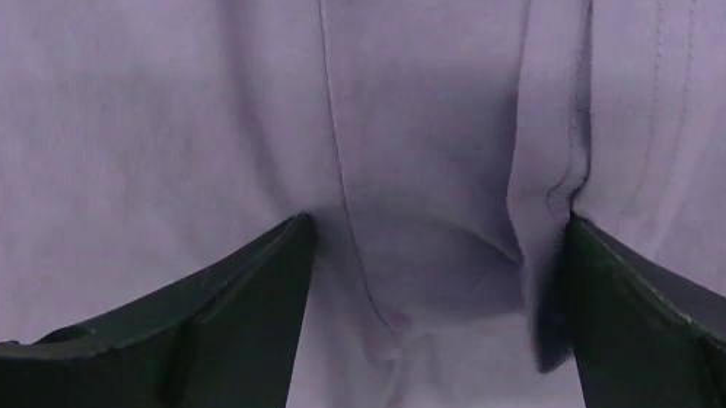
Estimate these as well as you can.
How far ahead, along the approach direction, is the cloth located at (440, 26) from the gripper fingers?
About 2.2 cm.
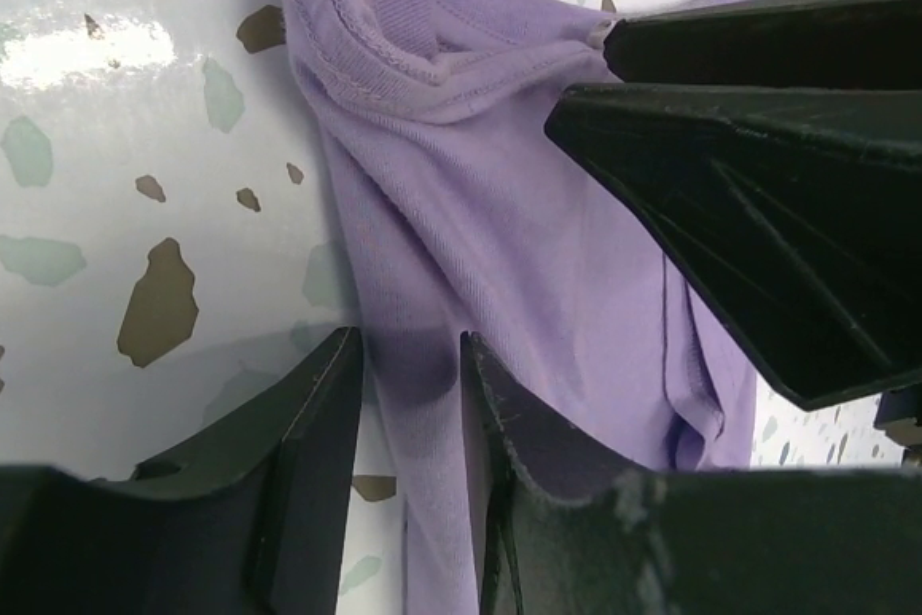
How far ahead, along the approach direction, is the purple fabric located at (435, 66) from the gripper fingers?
About 3.3 cm.
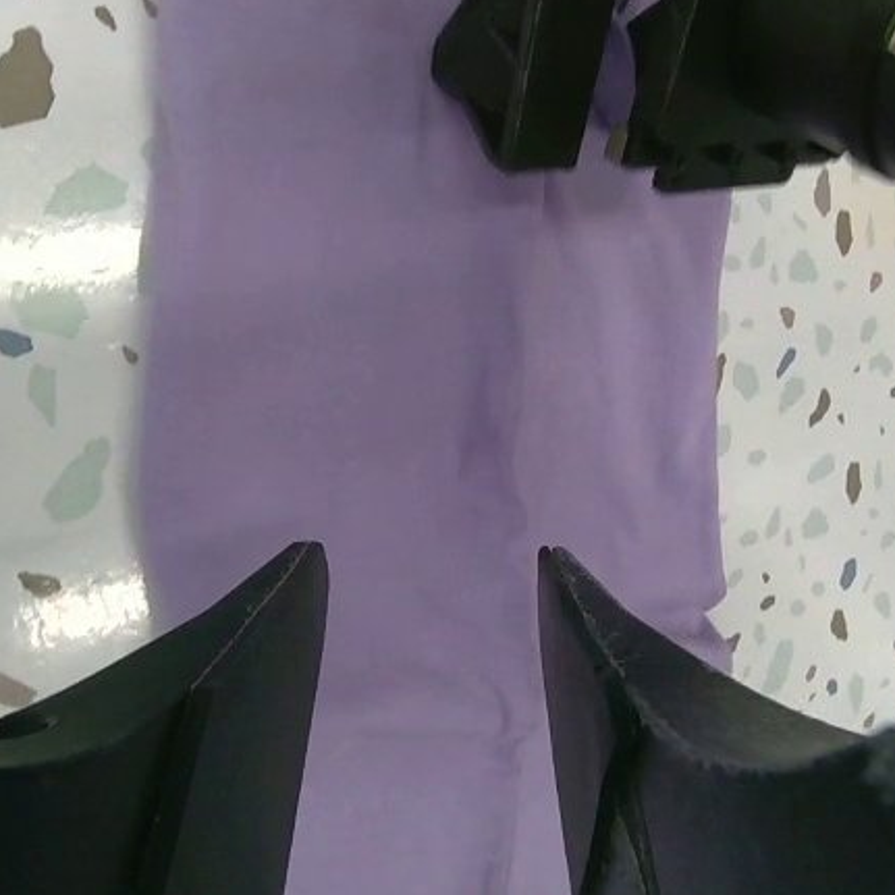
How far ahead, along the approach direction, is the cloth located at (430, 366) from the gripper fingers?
About 10.9 cm.
